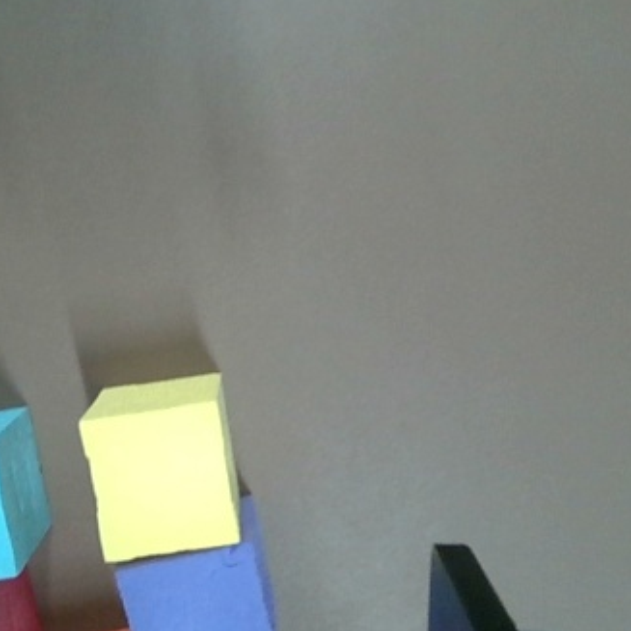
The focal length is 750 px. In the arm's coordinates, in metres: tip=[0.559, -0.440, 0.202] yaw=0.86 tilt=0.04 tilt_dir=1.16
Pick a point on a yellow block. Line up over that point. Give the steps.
Yellow block: at (157, 440)
Where the gripper would land: (222, 422)
Error right in the image ≈ -0.027 m
Error up in the image ≈ -0.006 m
Image right, in the arm's axes = (cos(yaw), sin(yaw)) = (cos(0.86), sin(0.86)) = (0.652, 0.758)
Image up, in the arm's axes = (-sin(yaw), cos(yaw)) = (-0.758, 0.652)
Move = error right · image right + error up · image up = -0.027 · (0.652, 0.758) + (-0.006) · (-0.758, 0.652) = (-0.013, -0.024) m
New position = tip + move = (0.559, -0.440) + (-0.013, -0.024) = (0.546, -0.464) m
Distance to move = √((-0.013)² + (-0.024)²) = 0.027 m
Lined up before the move (within 0.02 m)? 0.027 ≥ 0.02, so no
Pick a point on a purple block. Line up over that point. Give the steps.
Purple block: at (199, 608)
Where the gripper would land: (222, 422)
Error right in the image ≈ -0.012 m
Error up in the image ≈ -0.083 m
Image right, in the arm's axes = (cos(yaw), sin(yaw)) = (cos(0.86), sin(0.86)) = (0.652, 0.758)
Image up, in the arm's axes = (-sin(yaw), cos(yaw)) = (-0.758, 0.652)
Move = error right · image right + error up · image up = -0.012 · (0.652, 0.758) + (-0.083) · (-0.758, 0.652) = (0.055, -0.063) m
New position = tip + move = (0.559, -0.440) + (0.055, -0.063) = (0.614, -0.503) m
Distance to move = √(0.055² + (-0.063)²) = 0.084 m
Lined up before the move (within 0.02 m)? 0.084 ≥ 0.02, so no
